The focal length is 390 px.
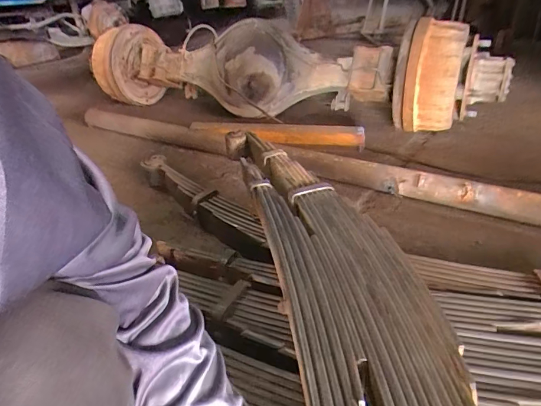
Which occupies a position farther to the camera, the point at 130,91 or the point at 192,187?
the point at 130,91

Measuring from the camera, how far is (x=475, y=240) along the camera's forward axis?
34.64 inches

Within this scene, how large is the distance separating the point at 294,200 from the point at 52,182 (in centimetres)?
62.7

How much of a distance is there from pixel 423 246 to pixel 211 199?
1.624ft

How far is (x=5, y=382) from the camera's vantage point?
0.427 ft

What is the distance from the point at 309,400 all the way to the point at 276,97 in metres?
1.22

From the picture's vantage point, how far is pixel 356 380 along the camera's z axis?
424 mm

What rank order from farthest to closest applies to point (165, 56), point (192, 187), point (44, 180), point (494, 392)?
point (165, 56) → point (192, 187) → point (494, 392) → point (44, 180)

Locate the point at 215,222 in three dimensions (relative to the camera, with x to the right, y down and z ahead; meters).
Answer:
(-0.127, 0.045, 0.888)

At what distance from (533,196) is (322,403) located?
769 millimetres

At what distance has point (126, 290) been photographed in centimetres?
23.8

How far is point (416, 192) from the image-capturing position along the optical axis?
39.27 inches

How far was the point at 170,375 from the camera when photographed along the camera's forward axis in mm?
265

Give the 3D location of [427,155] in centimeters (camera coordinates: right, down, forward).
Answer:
(56.6, -17.1, 139.0)

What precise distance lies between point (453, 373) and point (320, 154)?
2.556 feet

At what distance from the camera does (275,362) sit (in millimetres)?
534

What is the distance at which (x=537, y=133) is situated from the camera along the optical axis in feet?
4.63

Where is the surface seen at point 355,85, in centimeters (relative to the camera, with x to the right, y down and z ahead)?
(29.9, -41.3, 135.3)

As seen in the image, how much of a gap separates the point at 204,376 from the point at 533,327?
1.696 feet

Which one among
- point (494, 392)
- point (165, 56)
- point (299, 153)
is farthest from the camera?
point (165, 56)

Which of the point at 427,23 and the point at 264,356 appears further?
the point at 427,23

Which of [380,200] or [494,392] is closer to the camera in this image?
[494,392]

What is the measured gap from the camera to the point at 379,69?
1354 millimetres
